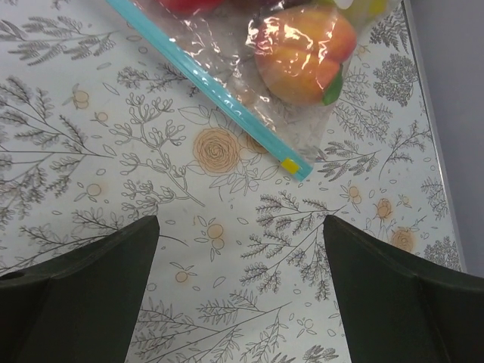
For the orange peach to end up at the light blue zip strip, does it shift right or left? left
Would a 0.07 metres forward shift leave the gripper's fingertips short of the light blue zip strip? yes
